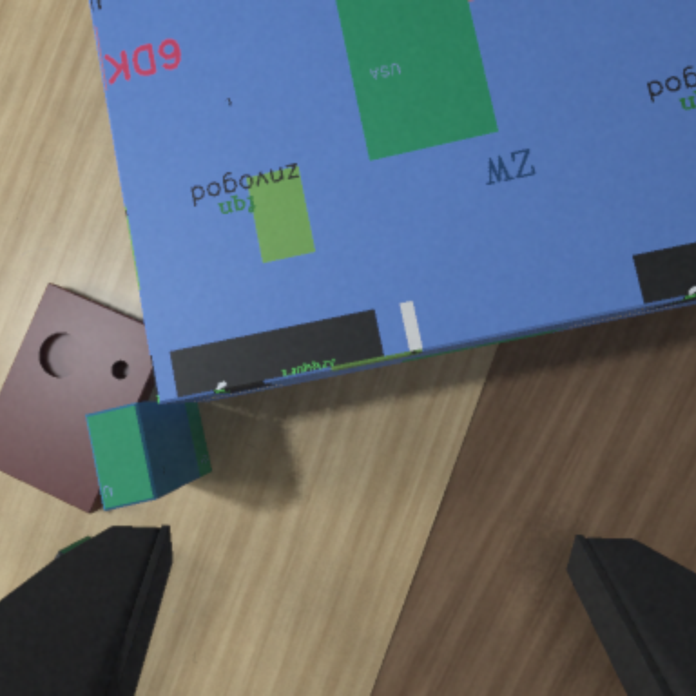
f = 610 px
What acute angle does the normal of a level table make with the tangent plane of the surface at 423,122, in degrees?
90
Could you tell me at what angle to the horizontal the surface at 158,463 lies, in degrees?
89
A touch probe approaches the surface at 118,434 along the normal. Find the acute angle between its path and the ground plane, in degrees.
90
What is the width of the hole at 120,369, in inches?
0.3
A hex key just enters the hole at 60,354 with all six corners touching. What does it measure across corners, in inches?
0.7
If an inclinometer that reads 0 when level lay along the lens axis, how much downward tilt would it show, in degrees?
85
